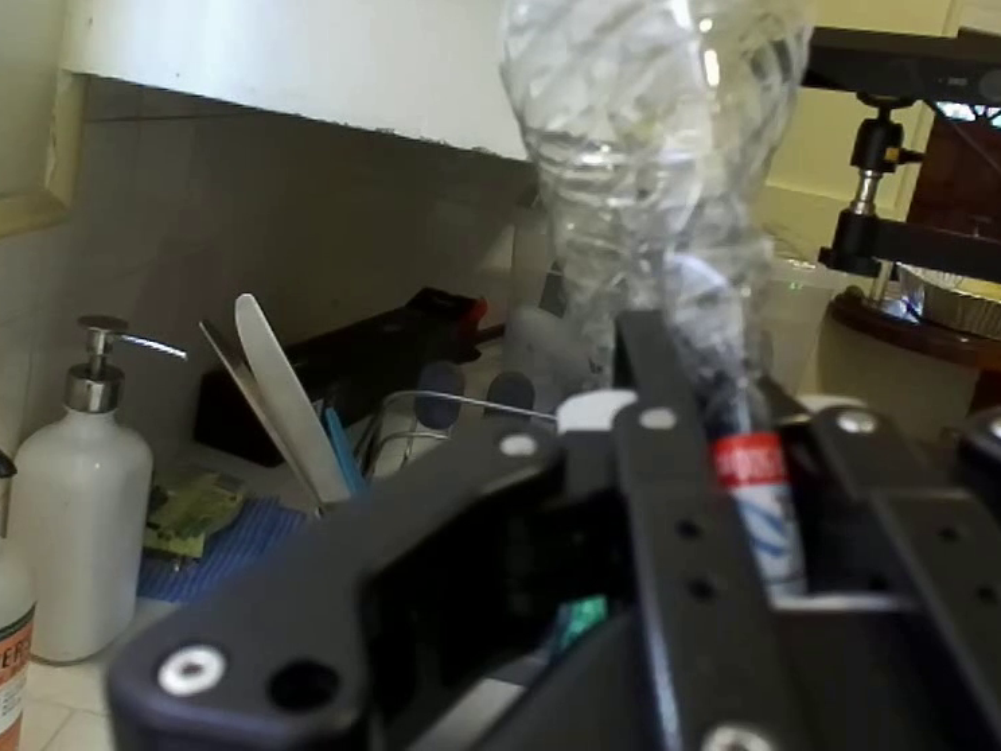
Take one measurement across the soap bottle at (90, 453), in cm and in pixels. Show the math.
Real size ≈ 21.6 cm
Opposite edges: (49, 661), (118, 318)
Size in the image = √((118 - 49)² + (661 - 318)²) = 350 px
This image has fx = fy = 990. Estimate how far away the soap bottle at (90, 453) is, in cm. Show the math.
Depth = focal length · real size / size in the image = 990 · 21.6 / 350 = 61.1 cm
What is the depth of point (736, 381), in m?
0.141
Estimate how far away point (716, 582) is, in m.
0.090
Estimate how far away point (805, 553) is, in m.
0.124
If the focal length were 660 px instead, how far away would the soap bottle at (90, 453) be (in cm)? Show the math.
Depth = focal length · real size / size in the image = 660 · 21.6 / 350 = 40.7 cm
